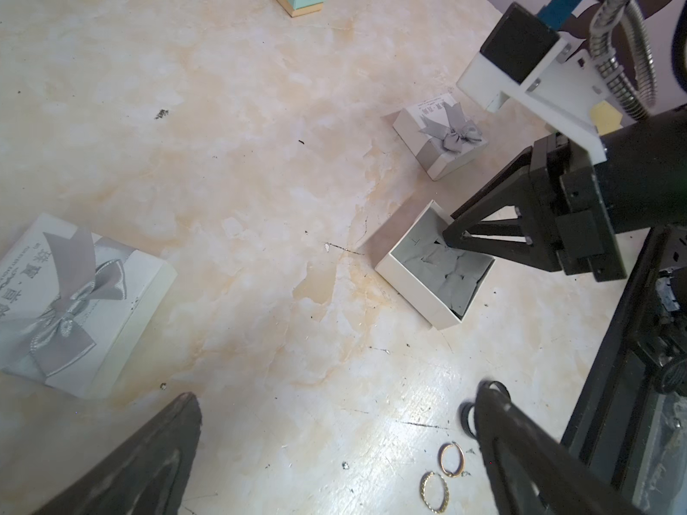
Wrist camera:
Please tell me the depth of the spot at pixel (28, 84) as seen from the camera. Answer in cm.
21.5 cm

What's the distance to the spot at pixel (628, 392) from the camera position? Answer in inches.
10.9 in

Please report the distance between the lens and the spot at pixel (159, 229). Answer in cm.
20.9 cm

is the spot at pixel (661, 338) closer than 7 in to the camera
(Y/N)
N

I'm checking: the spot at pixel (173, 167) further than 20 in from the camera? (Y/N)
N

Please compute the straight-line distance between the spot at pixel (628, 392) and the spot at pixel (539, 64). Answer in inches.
11.5 in

